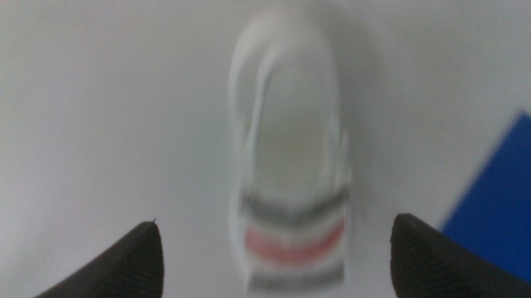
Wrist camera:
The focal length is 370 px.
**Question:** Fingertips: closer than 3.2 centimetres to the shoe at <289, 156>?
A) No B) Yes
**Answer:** A

